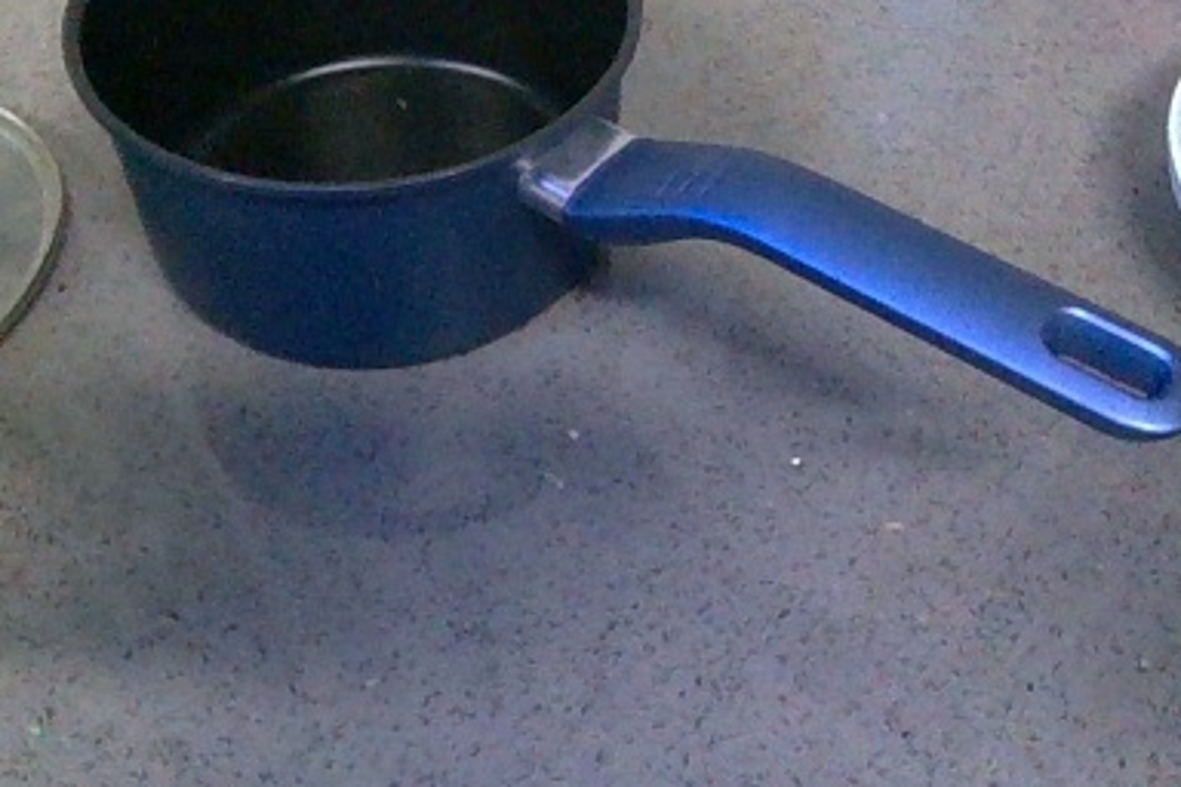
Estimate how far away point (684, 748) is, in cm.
30.9
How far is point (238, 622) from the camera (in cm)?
32.9
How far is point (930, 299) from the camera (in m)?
0.277
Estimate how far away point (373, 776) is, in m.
0.303
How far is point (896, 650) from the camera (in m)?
0.329
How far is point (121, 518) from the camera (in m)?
0.346
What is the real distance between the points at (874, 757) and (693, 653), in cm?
5.3
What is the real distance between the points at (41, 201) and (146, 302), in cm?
6.0
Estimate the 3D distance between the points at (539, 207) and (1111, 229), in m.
0.223
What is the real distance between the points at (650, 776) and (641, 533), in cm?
7.2
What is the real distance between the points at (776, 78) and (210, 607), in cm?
30.2
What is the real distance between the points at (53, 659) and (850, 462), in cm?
23.3
